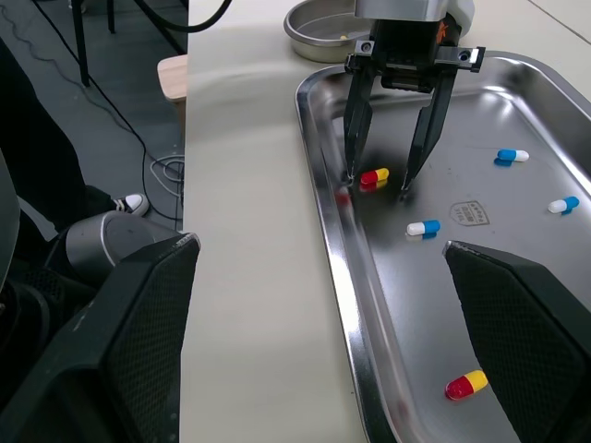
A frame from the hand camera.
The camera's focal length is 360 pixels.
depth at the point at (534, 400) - 66 millimetres
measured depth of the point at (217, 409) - 168 millimetres
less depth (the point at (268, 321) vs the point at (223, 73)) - the point at (268, 321)
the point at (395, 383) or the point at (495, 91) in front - the point at (395, 383)
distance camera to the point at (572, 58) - 338 millimetres
